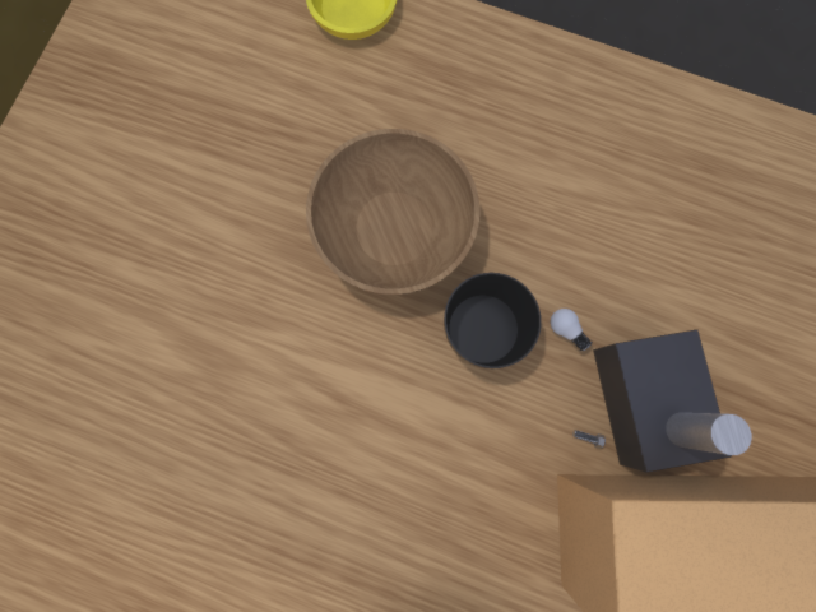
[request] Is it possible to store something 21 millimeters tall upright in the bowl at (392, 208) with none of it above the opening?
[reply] Yes.
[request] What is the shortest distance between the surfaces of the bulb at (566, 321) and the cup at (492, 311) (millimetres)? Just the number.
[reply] 21
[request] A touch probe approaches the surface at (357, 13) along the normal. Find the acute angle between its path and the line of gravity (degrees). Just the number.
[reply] 0
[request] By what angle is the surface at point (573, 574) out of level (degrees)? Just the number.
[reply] 90
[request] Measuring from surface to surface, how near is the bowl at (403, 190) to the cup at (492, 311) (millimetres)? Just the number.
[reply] 10
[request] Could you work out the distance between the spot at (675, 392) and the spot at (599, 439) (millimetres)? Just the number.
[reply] 64
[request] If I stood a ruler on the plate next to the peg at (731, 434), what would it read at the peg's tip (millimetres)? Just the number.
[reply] 54
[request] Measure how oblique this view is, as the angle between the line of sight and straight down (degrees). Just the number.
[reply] 10
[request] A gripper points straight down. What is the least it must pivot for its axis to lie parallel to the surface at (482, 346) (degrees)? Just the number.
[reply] 90
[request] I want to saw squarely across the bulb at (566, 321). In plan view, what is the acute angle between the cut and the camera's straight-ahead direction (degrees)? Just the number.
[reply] 50
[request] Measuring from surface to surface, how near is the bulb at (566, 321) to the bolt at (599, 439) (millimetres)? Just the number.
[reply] 58
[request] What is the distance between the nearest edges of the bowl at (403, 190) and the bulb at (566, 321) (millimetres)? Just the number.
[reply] 85
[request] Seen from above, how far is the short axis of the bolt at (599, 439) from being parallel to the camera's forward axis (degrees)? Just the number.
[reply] 17
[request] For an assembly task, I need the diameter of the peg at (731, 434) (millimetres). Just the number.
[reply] 23
